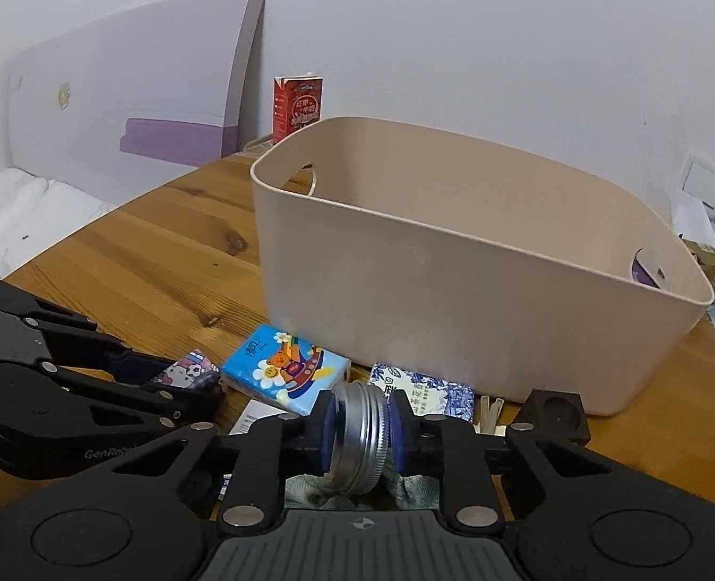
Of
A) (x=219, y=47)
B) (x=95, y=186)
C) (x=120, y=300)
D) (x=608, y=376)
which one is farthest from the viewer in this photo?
(x=95, y=186)

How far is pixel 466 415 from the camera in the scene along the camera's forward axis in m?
0.213

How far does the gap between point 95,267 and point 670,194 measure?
2.581ft

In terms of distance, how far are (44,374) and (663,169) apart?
2.419 ft

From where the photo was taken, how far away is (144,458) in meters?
0.072

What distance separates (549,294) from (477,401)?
3.92 inches

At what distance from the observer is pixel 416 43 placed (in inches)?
22.12

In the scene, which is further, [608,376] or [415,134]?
[415,134]

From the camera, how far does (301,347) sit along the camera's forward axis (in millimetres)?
243

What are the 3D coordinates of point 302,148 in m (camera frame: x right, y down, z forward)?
(-0.043, -0.110, 0.293)

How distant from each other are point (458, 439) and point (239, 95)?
78.4 centimetres

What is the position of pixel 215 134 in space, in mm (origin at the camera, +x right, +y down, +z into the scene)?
(-280, -310, 708)

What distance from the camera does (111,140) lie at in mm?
861

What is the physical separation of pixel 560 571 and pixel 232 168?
0.583m

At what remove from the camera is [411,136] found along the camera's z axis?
34.8cm

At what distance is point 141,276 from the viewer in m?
0.322

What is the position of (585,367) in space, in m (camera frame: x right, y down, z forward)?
(0.134, 0.044, 0.203)

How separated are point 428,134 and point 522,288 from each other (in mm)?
219

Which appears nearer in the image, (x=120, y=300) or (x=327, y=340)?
(x=327, y=340)

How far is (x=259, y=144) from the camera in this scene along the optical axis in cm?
63.7

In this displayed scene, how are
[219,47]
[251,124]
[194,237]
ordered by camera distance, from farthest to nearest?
[251,124]
[219,47]
[194,237]

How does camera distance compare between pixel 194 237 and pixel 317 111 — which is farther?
pixel 317 111

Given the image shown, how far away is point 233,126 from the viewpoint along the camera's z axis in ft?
2.363
